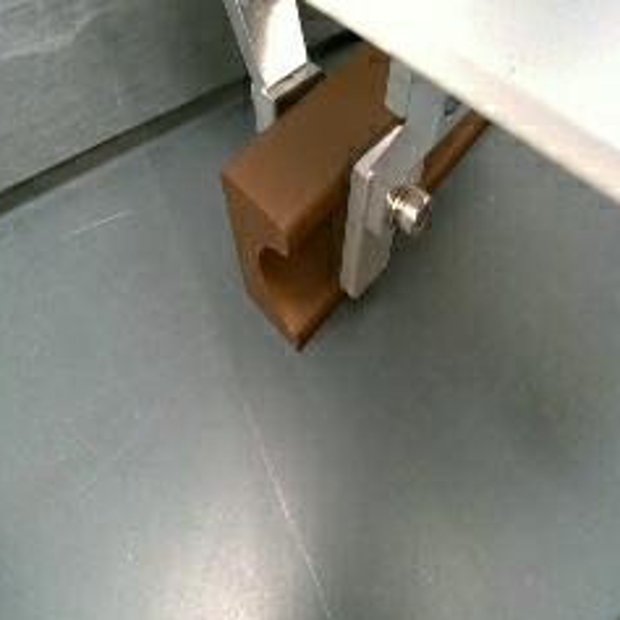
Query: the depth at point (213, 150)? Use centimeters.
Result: 19.0 cm
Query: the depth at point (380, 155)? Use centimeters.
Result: 11.4 cm
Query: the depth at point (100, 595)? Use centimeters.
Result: 11.5 cm
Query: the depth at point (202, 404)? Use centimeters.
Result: 13.8 cm
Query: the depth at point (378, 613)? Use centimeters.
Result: 11.1 cm
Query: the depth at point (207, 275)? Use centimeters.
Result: 16.0 cm
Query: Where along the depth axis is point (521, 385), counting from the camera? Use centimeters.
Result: 13.7 cm
